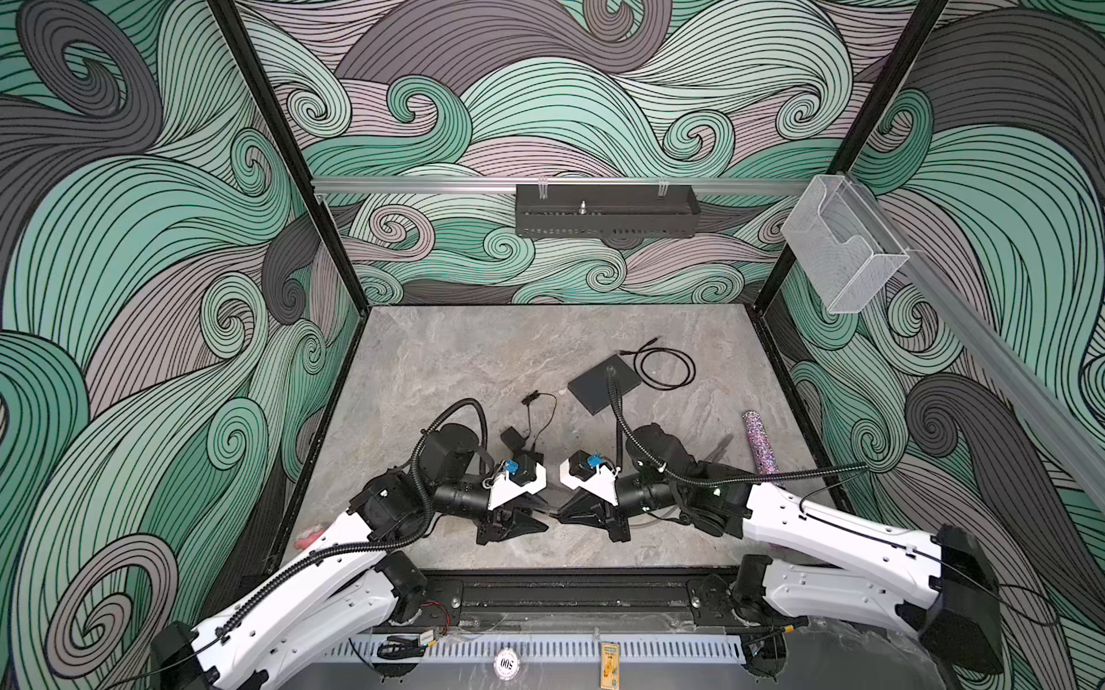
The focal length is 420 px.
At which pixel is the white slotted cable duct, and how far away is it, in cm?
(714, 646), 71.2 cm
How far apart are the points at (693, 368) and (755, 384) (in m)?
0.159
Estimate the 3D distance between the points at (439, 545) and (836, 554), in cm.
65.8
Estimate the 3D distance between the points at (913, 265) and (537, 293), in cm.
84.8
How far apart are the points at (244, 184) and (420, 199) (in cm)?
36.0
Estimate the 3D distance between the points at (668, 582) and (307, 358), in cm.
92.4
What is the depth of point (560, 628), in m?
0.728
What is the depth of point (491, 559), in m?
0.800
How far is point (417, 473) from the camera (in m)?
0.550
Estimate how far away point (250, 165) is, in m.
0.812
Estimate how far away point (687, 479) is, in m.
0.531
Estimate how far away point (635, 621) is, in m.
0.734
